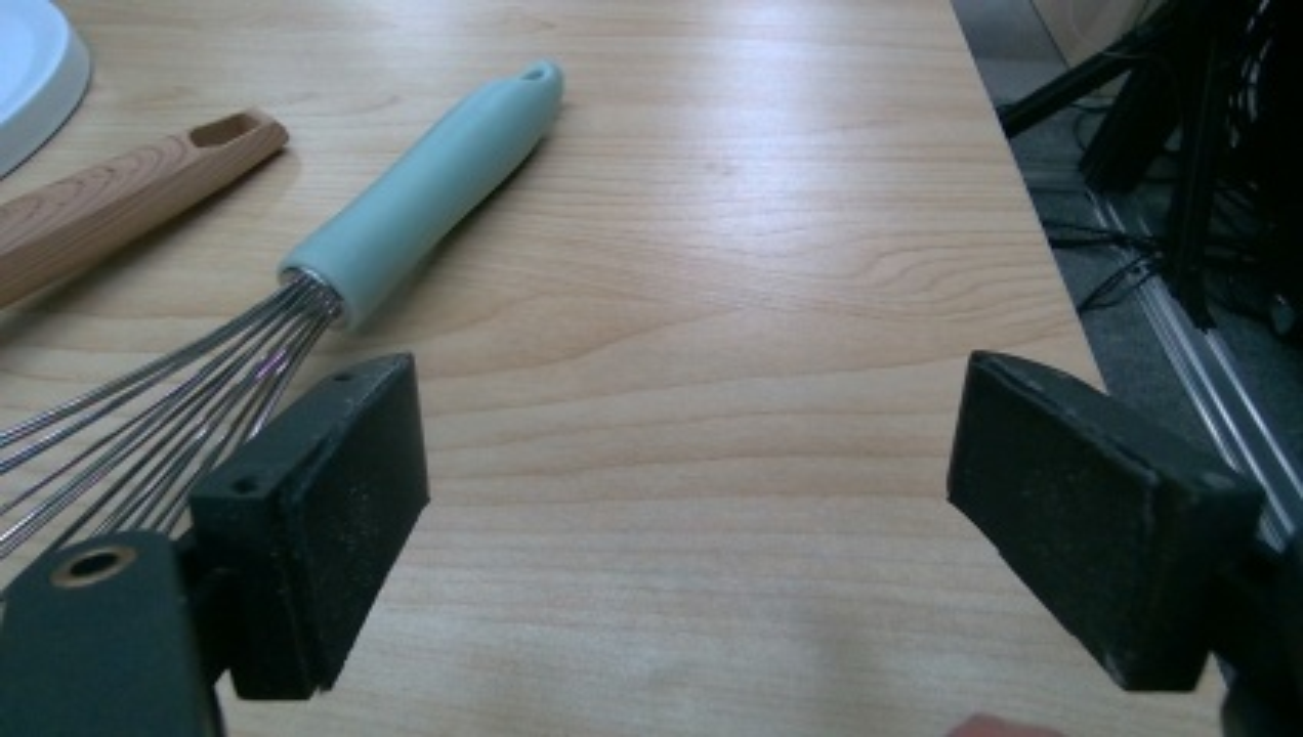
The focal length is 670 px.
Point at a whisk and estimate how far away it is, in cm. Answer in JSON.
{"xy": [198, 400], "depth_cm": 15.2}
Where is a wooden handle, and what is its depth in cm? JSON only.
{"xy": [78, 219], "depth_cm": 17.3}
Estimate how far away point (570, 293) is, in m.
0.181
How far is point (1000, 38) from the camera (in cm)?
165.2
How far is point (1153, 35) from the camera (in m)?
1.011
